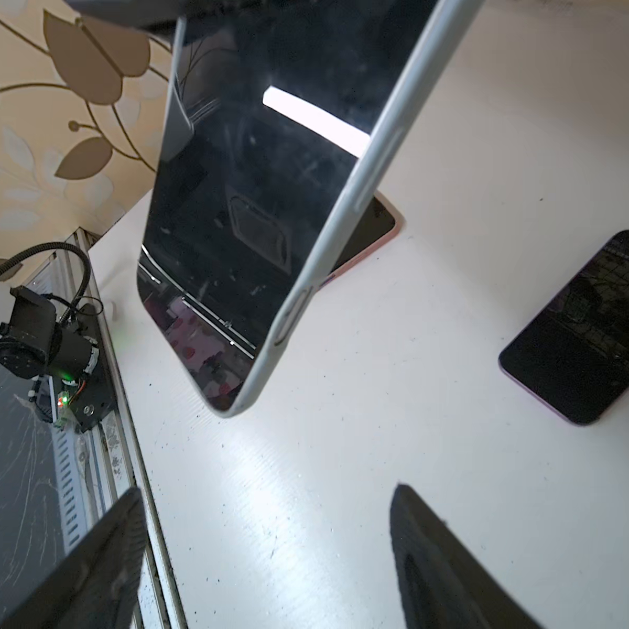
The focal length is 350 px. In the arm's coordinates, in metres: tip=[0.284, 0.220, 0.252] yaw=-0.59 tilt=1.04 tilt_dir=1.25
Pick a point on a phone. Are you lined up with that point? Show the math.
Phone: pixel (301, 84)
Spot straight below the gripper: (388, 513)
Error right in the picture ≈ 0.033 m (measured in the arm's xy plane; from this camera angle, the point appears left of the landing spot)
Error up in the picture ≈ 0.078 m
Picture right, in the arm's axes = (cos(yaw), sin(yaw)) = (cos(-0.59), sin(-0.59)) = (0.831, -0.556)
Picture up, in the arm's axes = (-sin(yaw), cos(yaw)) = (0.556, 0.831)
Move = error right * picture right + error up * picture up = 0.033 * (0.831, -0.556) + 0.078 * (0.556, 0.831) = (0.071, 0.046) m
Target = tip + move = (0.284, 0.220) + (0.071, 0.046) = (0.355, 0.266) m
Distance to move = sqrt(0.071^2 + 0.046^2) = 0.085 m
Lined up (within 0.02 m)? 0.085 >= 0.02, so no
